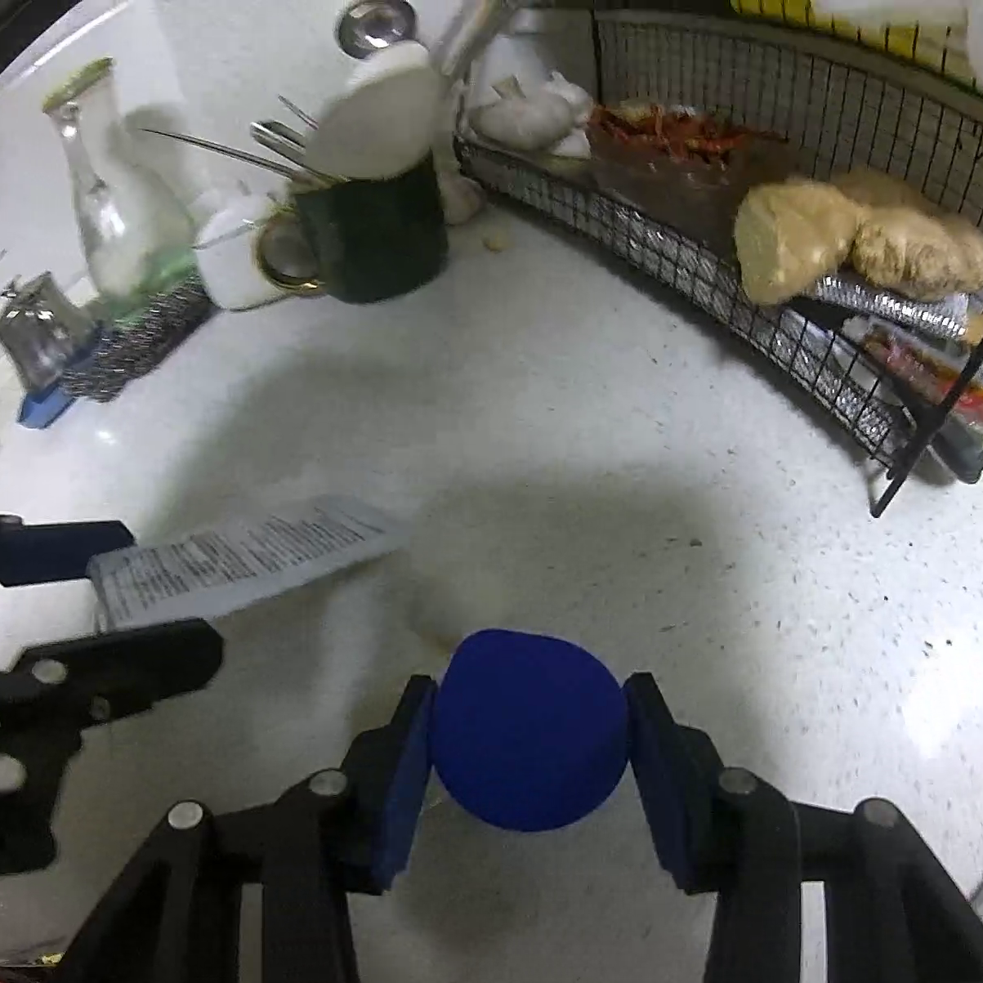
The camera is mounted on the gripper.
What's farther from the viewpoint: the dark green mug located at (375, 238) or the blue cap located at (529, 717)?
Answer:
dark green mug
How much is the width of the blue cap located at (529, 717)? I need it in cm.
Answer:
4.1
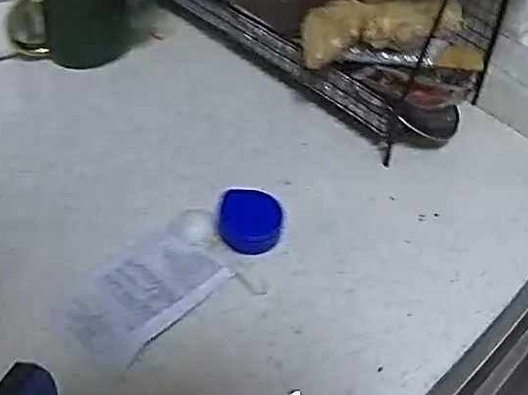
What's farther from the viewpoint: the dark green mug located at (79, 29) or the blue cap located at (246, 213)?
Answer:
dark green mug
